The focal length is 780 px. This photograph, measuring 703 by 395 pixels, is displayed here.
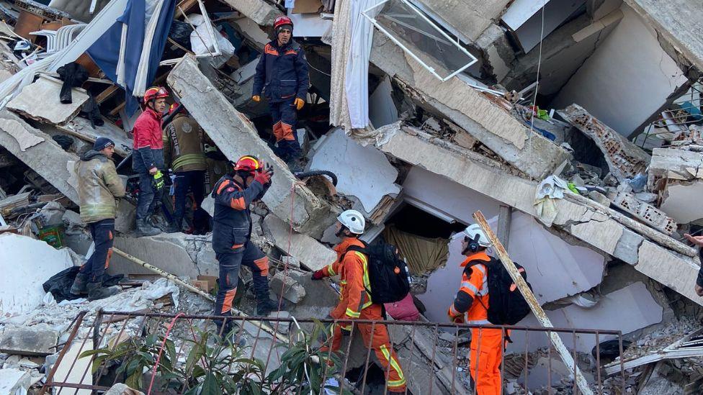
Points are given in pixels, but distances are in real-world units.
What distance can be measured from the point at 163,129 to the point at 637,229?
5.83 metres

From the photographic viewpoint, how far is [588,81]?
32.0 ft

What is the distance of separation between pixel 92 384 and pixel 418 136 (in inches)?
167

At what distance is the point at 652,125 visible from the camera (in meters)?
9.71

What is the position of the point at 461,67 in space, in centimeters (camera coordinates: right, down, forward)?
(116, -137, 827)

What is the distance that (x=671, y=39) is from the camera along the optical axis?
7.76 meters

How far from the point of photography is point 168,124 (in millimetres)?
9867

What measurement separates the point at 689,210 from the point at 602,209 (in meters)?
0.81

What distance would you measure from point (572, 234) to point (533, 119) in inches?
62.1

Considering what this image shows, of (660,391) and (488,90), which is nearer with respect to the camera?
(660,391)

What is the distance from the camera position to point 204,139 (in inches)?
389

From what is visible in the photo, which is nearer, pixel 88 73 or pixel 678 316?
pixel 678 316

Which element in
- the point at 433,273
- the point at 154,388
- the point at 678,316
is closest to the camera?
the point at 154,388

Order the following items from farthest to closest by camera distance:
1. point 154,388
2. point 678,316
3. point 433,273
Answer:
point 433,273 → point 678,316 → point 154,388

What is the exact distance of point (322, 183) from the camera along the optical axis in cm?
934

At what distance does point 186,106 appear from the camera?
9.47m

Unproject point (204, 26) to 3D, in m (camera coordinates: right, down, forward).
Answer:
(-1.91, -2.23, 10.18)

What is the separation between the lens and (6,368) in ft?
23.0

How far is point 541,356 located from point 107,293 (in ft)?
15.6

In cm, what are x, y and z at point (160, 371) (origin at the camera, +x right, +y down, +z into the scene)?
(-139, 127, 569)

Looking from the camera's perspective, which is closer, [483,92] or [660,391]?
[660,391]

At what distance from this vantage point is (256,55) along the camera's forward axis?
11.4 m

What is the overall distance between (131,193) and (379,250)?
3884 mm
